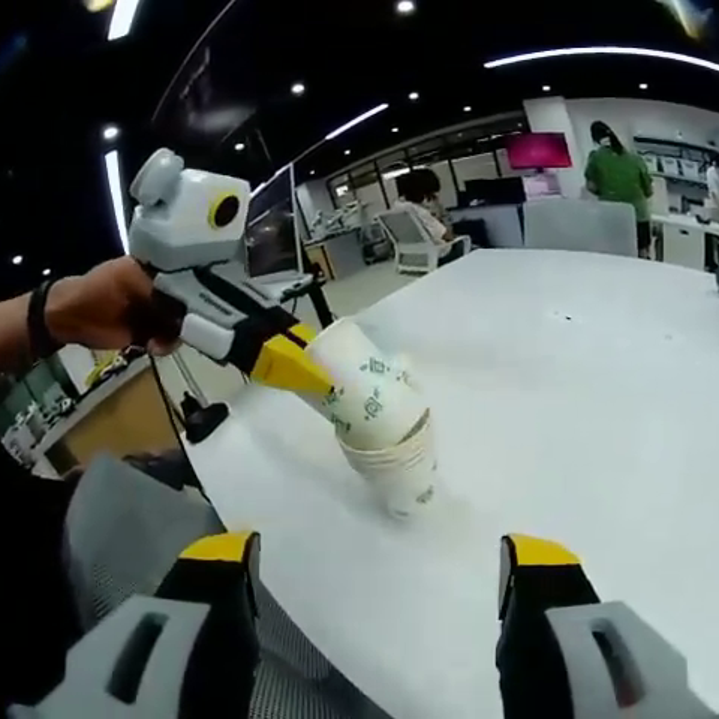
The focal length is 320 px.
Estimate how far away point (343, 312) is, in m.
3.181
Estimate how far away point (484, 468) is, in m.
0.299
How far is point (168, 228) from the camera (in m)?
0.144
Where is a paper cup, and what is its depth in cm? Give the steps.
Location: (373, 408)
Edges: (311, 343), (405, 437)
Span in the image = sqrt((405 - 311)^2 + (437 - 343)^2) = 133 px
Real span ≈ 9.0 cm
Depth = focal length * real span / span in the image = 320 * 9.0 / 133 = 21.7 cm
